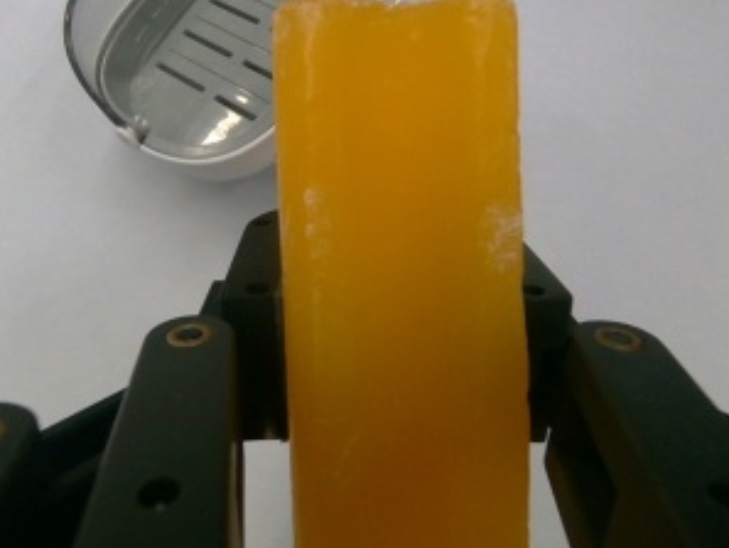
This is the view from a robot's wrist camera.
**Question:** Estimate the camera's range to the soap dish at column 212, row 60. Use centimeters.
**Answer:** 18.2

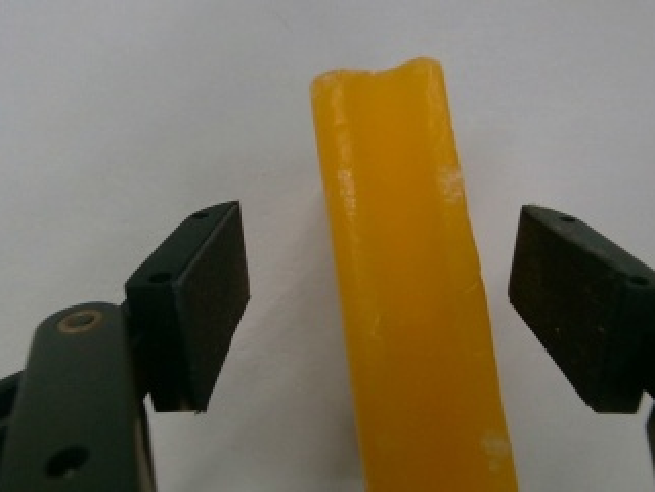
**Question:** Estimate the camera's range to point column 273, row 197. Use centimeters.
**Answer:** 16.0

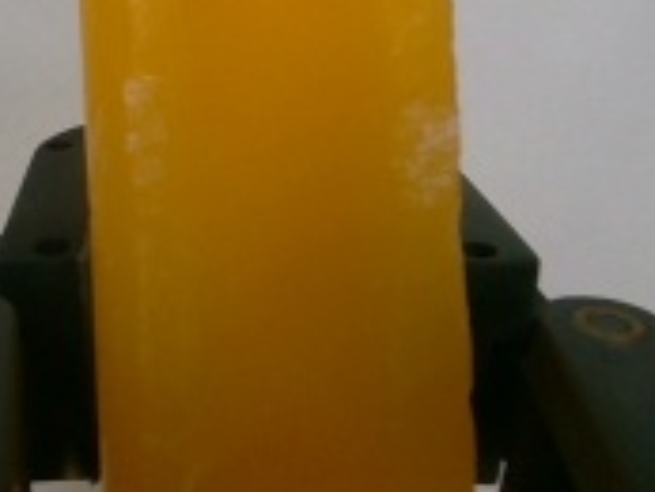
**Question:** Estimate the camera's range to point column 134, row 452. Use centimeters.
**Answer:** 7.3

